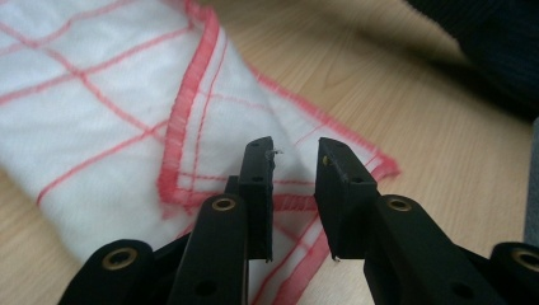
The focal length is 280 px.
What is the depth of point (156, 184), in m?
0.123
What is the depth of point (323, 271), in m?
0.115
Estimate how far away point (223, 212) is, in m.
0.067
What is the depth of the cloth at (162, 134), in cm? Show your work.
Actual span ~ 13.0 cm
Edges: (69, 247), (233, 50)
Apparent span = sqrt((233 - 69)**2 + (247 - 50)**2) = 256 px
Distance = focal length * actual span / apparent span = 280 * 13.0 / 256 = 14.2 cm
